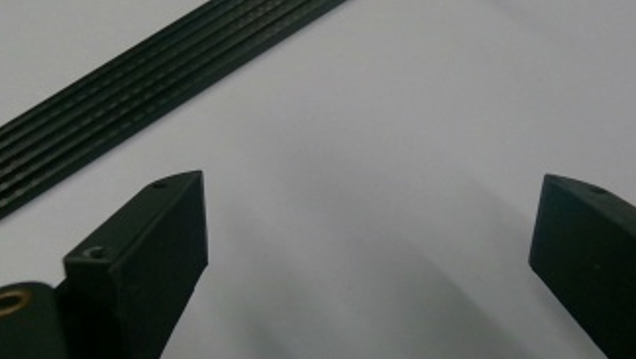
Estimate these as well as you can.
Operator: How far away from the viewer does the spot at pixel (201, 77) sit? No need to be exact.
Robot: 16 cm.
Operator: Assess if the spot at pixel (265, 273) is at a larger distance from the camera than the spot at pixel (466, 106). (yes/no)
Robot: No.
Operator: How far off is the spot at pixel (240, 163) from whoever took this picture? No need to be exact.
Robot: 14 cm.
